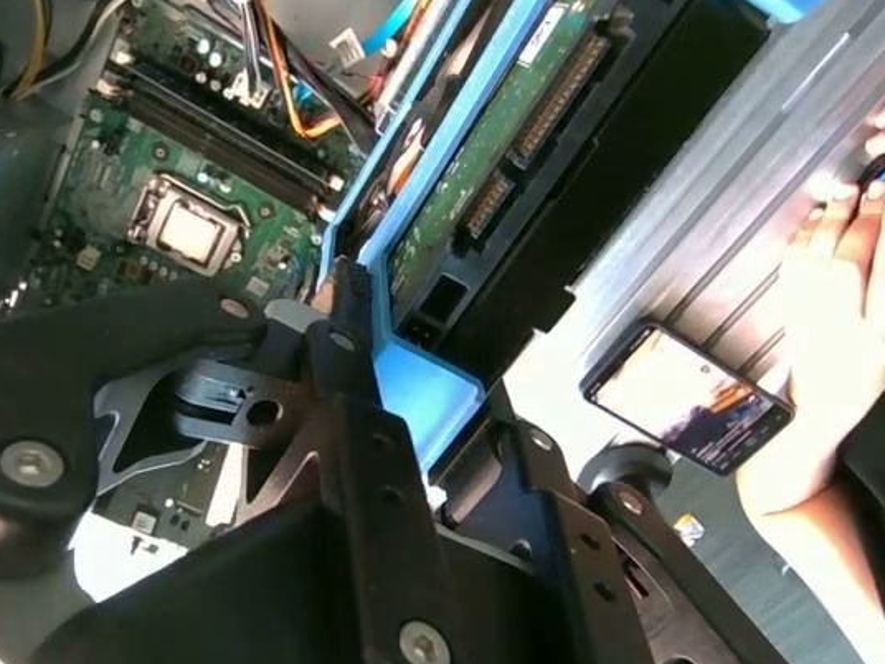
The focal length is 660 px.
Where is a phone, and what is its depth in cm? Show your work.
Pixel: (654, 382)
Edge pixels: (661, 442), (713, 359)
Size in the image = √((713 - 661)² + (442 - 359)²) = 98 px
Actual size ≈ 7.7 cm
Distance = focal length · actual size / size in the image = 660 · 7.7 / 98 = 51.9 cm
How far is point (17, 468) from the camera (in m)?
0.066
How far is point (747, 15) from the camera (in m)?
0.098
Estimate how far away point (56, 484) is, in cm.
6.6
